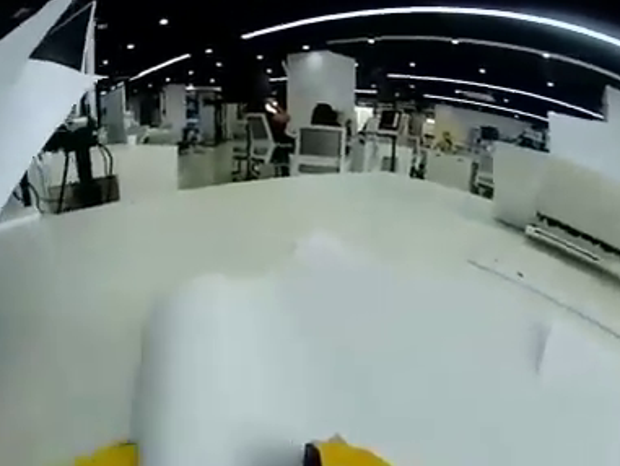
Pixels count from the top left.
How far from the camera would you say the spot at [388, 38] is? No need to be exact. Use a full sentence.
By my estimate, the spot at [388, 38] is 506 cm from the camera.
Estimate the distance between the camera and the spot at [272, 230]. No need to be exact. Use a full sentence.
From where the picture was taken, the spot at [272, 230] is about 37 cm away.
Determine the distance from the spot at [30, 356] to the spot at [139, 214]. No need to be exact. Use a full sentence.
Taking depth into account, the spot at [30, 356] and the spot at [139, 214] are 30 cm apart.
